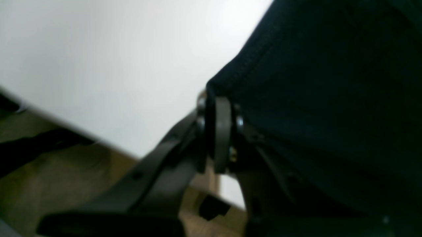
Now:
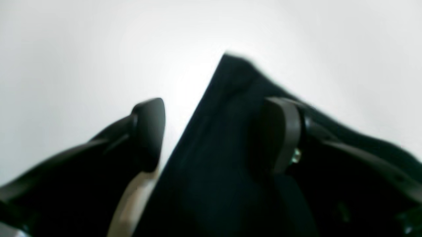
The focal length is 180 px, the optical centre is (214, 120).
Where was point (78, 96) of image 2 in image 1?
out of view
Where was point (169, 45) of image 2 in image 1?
out of view
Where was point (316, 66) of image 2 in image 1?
out of view
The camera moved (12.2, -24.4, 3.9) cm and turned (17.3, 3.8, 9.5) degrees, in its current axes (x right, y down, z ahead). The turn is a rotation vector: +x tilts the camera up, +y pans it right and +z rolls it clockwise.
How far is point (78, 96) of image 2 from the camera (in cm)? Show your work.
Match in image 1: out of view, so can't triangulate
Estimated depth ≈ 13.7 cm
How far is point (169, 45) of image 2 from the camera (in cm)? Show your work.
Match in image 1: out of view, so can't triangulate
Estimated depth ≈ 15.4 cm
